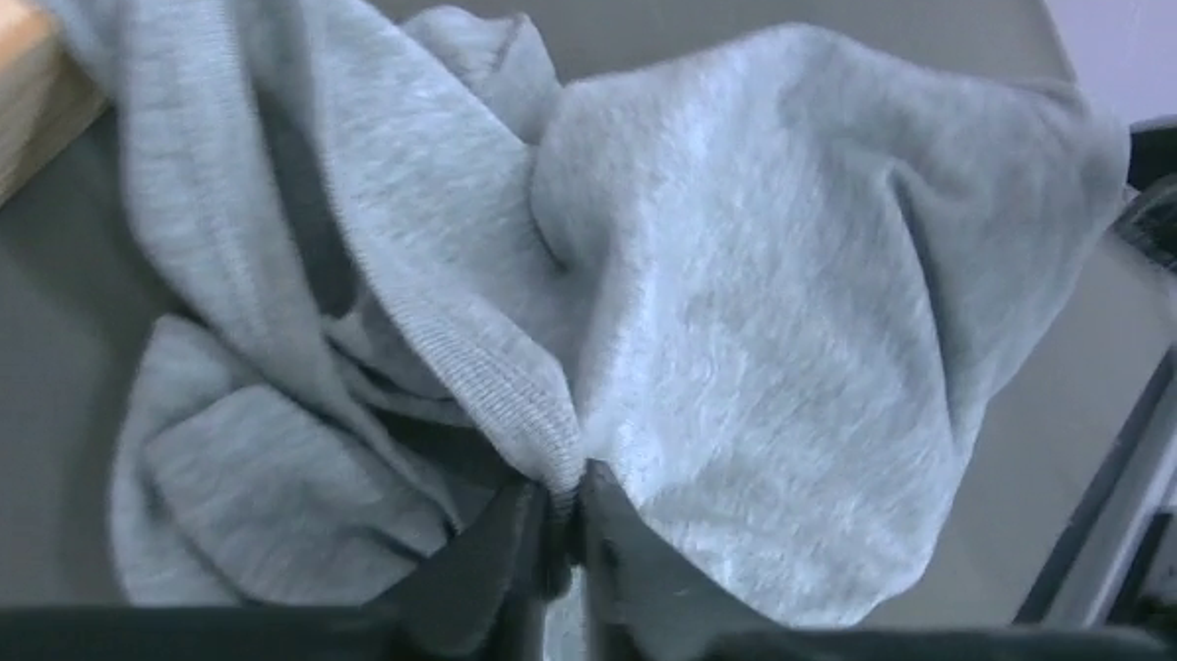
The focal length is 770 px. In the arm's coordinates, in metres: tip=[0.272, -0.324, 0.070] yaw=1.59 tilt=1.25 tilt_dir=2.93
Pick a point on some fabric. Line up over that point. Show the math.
Fabric: pixel (750, 272)
Spot straight below the gripper: (444, 511)
Error right in the picture ≈ 0.055 m
Error up in the picture ≈ 0.059 m
Picture right, in the arm's axes = (cos(yaw), sin(yaw)) = (cos(1.59), sin(1.59)) = (-0.019, 1.000)
Picture up, in the arm's axes = (-sin(yaw), cos(yaw)) = (-1.000, -0.019)
Move = error right · picture right + error up · picture up = 0.055 · (-0.019, 1.000) + 0.059 · (-1.000, -0.019) = (-0.060, 0.054) m
New position = tip + move = (0.272, -0.324) + (-0.060, 0.054) = (0.212, -0.270) m
Distance to move = √((-0.060)² + 0.054²) = 0.081 m
Lined up before the move (within 0.02 m)? 0.081 ≥ 0.02, so no
